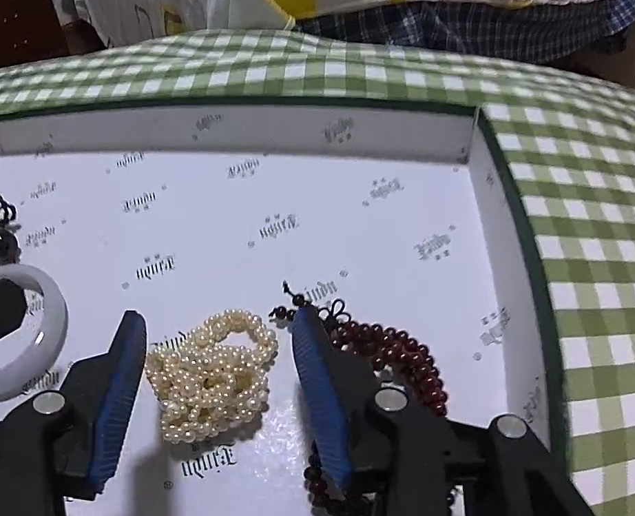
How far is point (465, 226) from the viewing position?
0.195 meters

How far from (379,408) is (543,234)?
0.159 metres

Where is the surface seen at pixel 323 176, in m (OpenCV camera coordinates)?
(0.004, -0.042, 0.218)

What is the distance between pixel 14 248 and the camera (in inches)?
6.97

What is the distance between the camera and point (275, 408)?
0.463 ft

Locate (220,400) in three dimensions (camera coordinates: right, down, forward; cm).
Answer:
(-2.9, 4.6, 12.7)

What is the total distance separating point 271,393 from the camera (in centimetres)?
14.5

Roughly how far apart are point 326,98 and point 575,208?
155 mm

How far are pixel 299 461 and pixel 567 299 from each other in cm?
13.5

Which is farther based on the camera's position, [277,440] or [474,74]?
[474,74]

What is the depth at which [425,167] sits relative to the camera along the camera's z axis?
222 mm

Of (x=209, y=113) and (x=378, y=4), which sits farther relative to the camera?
(x=378, y=4)

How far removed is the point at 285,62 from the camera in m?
0.287

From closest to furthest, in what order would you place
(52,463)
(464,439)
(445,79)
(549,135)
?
1. (52,463)
2. (464,439)
3. (549,135)
4. (445,79)

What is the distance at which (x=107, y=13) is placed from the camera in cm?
94.7

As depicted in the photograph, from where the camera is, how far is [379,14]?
46.0 centimetres

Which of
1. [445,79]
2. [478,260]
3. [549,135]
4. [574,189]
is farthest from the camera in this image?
[445,79]

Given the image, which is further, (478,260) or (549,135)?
(549,135)

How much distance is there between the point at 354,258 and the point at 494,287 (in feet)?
0.211

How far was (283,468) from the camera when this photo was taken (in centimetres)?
12.7

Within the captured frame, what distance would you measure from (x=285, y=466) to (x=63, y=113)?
240mm

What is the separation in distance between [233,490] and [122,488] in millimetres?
38

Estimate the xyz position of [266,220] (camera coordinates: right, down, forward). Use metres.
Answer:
(-0.024, -0.018, 0.198)
